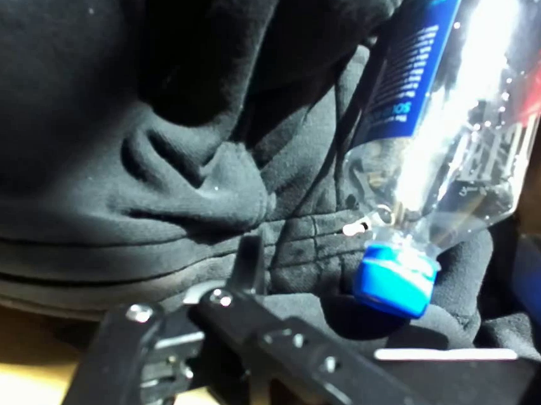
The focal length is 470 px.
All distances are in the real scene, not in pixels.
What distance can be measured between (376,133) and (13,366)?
0.167m

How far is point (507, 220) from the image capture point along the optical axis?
10.53 inches

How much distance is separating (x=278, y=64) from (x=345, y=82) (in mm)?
45

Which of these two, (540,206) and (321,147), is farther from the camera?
(540,206)

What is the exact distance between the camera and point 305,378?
0.268 feet

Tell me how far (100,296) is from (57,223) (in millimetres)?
30

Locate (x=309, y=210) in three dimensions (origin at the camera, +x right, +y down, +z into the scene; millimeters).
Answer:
(19, 4, 225)

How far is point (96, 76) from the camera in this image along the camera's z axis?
0.155 meters

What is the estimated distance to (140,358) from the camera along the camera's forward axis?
95mm

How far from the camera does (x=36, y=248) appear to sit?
153 mm

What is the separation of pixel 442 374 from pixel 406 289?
85 millimetres

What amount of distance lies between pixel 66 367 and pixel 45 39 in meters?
0.121

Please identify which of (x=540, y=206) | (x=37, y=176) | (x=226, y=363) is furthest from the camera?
(x=540, y=206)

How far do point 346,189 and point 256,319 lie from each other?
129mm

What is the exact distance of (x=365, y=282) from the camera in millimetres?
178

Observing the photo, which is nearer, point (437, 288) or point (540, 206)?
point (437, 288)

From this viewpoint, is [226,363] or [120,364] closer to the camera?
[120,364]

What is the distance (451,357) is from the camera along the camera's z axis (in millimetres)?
95

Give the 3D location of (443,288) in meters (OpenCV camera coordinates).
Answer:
(0.079, 0.039, 0.207)

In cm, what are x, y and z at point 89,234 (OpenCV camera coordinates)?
(-6.0, 1.1, 16.0)

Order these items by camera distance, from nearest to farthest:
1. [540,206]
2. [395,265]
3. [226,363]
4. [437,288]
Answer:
1. [226,363]
2. [395,265]
3. [437,288]
4. [540,206]

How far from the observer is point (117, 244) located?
0.165 meters

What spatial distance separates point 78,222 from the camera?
0.520 feet
